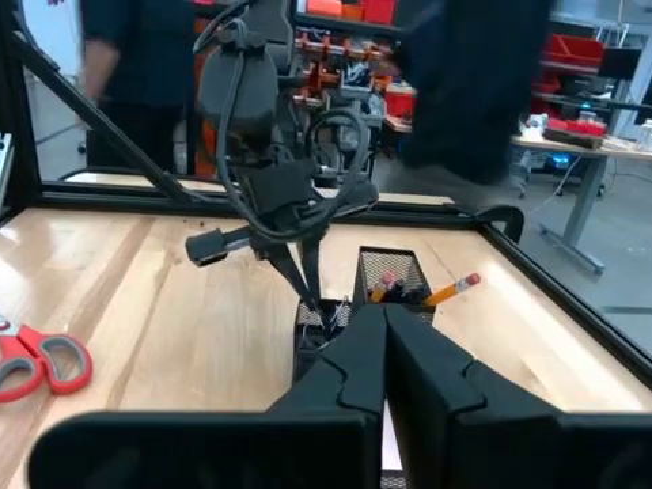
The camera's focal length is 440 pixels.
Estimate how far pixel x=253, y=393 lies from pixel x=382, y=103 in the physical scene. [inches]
It's about 78.6 inches.
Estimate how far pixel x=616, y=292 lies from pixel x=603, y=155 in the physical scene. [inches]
It's about 30.4 inches.
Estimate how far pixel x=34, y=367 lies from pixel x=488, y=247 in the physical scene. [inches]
It's about 24.0 inches.
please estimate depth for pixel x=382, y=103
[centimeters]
The depth is 215.9 centimeters.
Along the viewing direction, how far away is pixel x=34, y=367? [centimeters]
35.0 centimeters from the camera.
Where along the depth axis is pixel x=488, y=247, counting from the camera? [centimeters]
70.0 centimeters, roughly.
